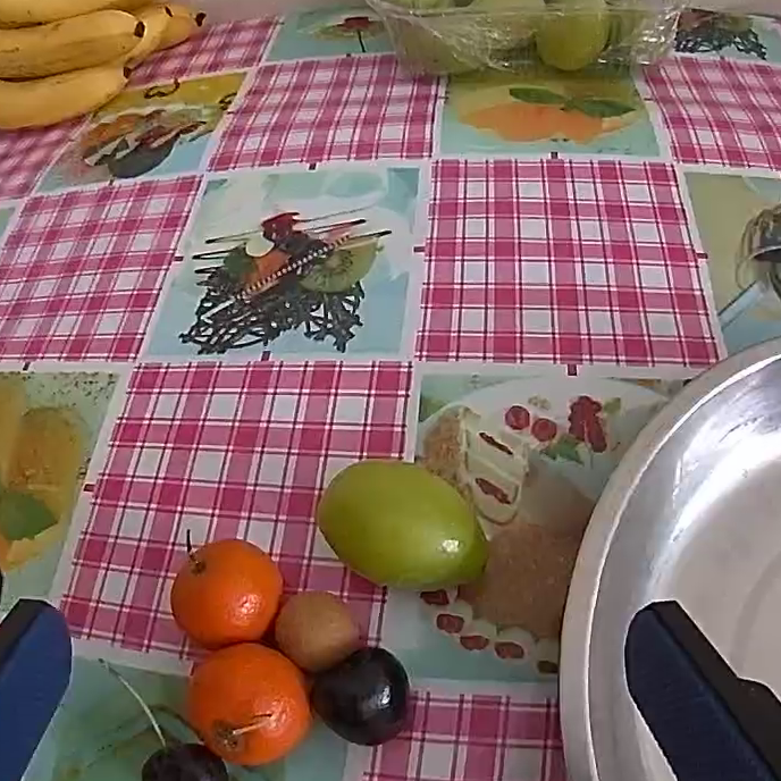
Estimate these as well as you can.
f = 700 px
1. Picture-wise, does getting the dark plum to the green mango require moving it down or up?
up
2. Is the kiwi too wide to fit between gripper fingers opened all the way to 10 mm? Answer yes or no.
Yes
